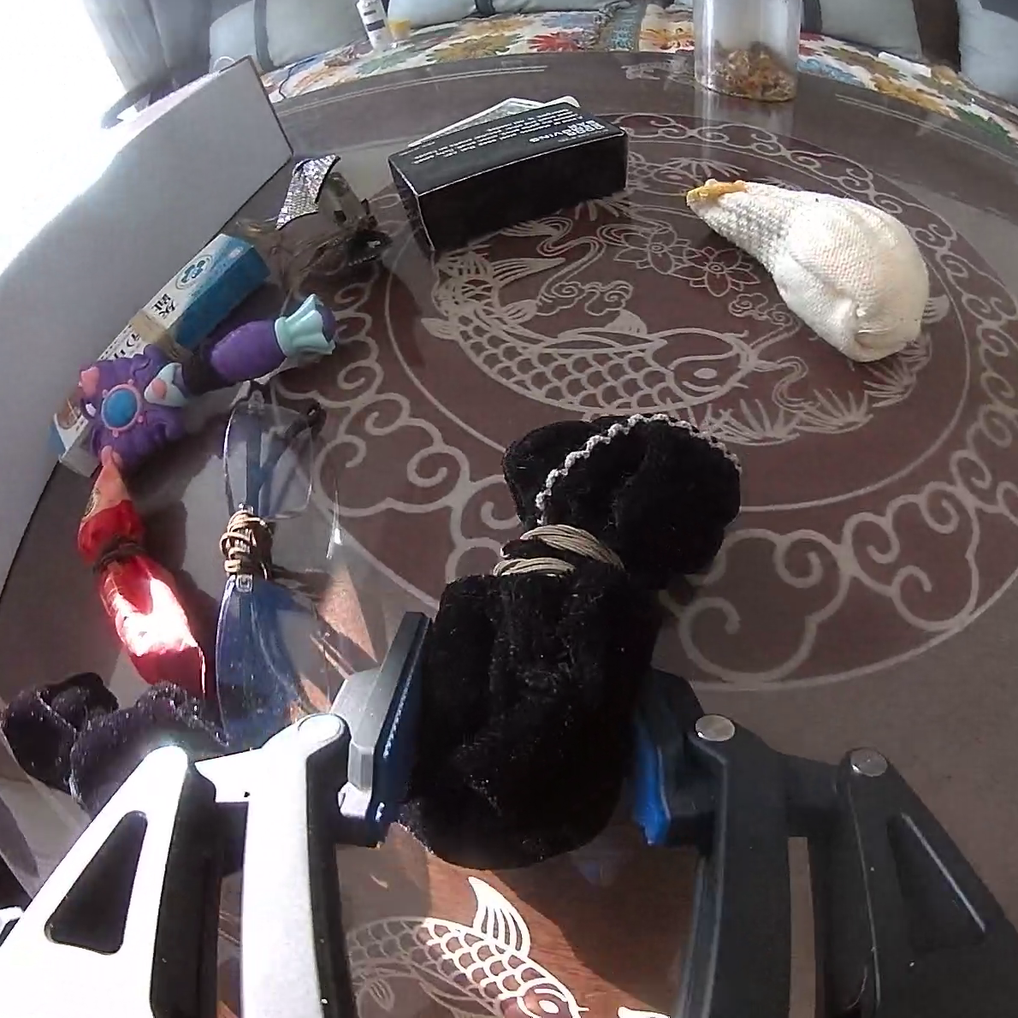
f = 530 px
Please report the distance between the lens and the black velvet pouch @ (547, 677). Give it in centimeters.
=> 9
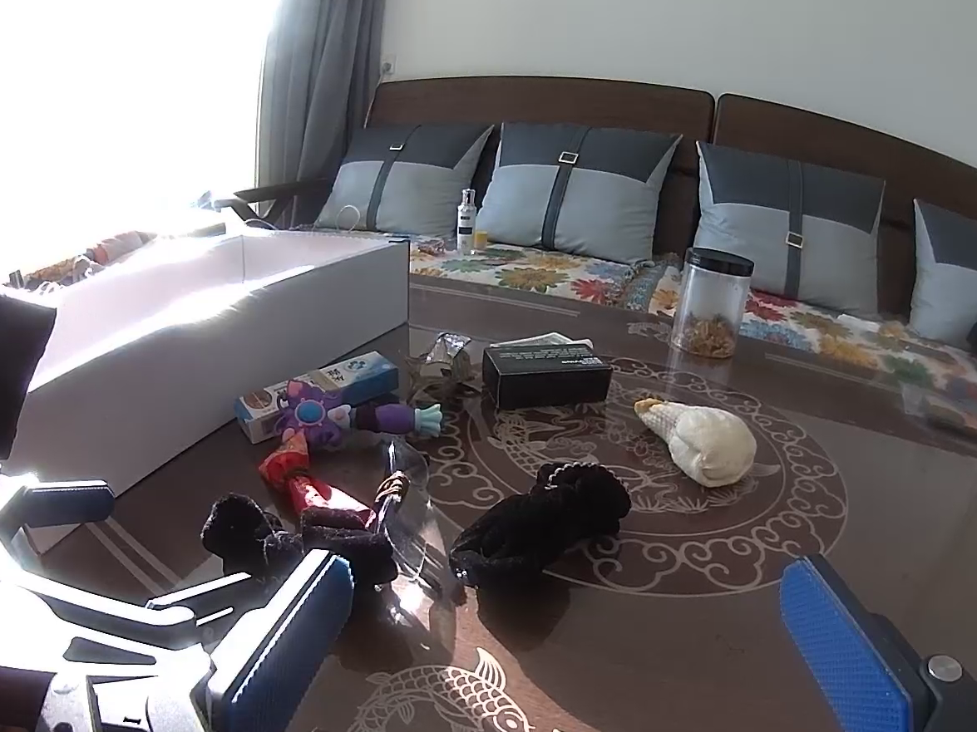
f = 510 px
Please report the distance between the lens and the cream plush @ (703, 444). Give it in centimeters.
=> 34
